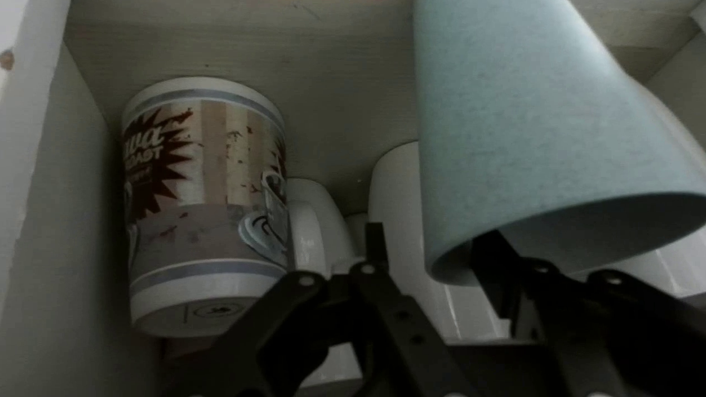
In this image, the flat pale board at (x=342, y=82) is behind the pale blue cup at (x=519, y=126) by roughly 0.118 m.
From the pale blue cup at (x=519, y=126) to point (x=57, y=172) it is 0.174 m.
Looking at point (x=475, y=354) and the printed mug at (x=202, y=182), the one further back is the printed mug at (x=202, y=182).
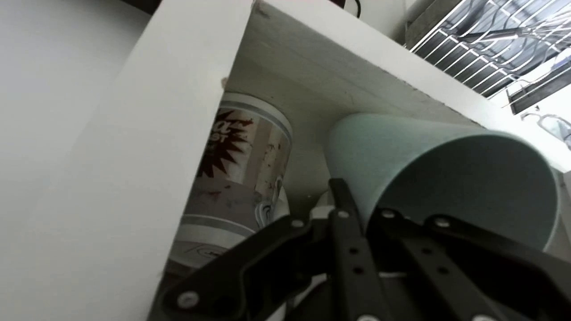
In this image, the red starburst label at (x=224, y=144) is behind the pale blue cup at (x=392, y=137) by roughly 0.068 m.
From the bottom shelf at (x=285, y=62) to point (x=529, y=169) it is 0.151 m.
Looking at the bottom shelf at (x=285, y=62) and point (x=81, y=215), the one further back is the bottom shelf at (x=285, y=62).
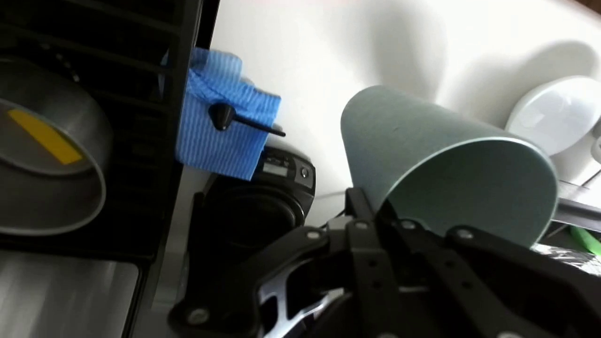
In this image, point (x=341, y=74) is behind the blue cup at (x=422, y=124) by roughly 0.284 m.
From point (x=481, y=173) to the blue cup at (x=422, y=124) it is 0.061 m.
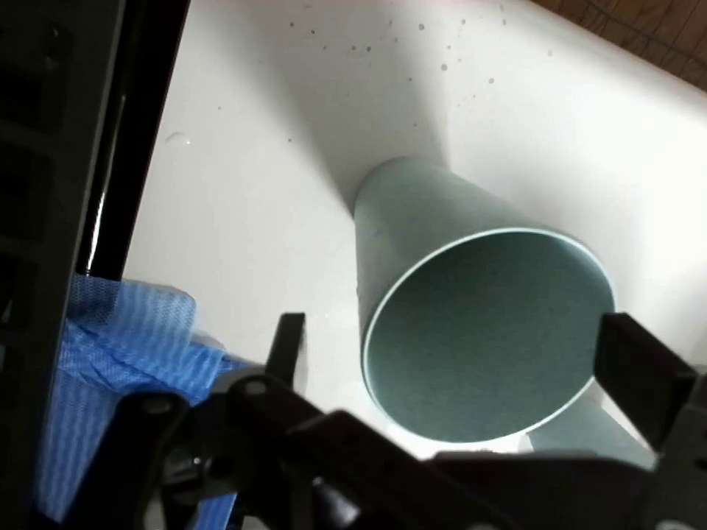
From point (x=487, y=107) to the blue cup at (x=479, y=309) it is 0.105 m.
